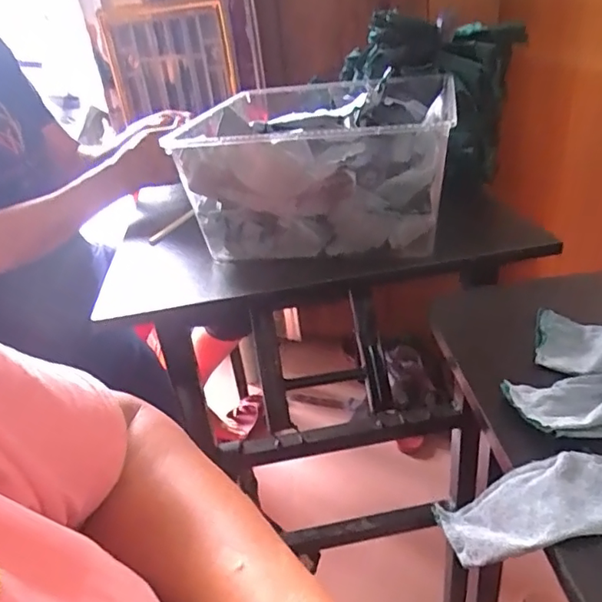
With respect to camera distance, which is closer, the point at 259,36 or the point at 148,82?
the point at 259,36

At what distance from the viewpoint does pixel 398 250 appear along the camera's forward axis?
0.601 metres

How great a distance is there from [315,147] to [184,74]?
3.220 ft

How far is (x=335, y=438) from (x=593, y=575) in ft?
1.501

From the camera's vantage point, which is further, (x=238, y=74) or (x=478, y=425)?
(x=238, y=74)

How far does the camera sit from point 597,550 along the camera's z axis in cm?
28.9

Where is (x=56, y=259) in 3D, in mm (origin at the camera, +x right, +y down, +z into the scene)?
(-448, -77, 1015)

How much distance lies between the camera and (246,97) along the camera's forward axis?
2.640ft

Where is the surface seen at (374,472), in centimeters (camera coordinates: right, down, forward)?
(18.3, 42.9, 138.3)

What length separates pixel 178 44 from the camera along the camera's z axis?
1382 mm

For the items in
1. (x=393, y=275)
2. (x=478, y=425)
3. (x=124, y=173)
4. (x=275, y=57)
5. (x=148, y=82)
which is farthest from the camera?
(x=148, y=82)

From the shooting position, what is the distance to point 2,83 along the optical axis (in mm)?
875

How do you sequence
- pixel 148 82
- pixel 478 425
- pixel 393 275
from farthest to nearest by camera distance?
pixel 148 82, pixel 478 425, pixel 393 275

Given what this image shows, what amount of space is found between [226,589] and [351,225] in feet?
1.359

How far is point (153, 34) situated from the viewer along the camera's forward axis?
1.404 m

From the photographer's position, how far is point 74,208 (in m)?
0.901

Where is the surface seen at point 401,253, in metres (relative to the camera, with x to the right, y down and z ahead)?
(0.109, -0.051, 0.601)

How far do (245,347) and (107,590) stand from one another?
130.2 centimetres

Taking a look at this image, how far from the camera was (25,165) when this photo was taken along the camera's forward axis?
2.842 feet

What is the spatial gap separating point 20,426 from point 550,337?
37.4 cm

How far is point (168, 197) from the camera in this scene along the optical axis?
85.8cm

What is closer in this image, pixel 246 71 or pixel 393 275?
pixel 393 275

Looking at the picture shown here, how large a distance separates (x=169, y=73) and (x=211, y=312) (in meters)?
1.088
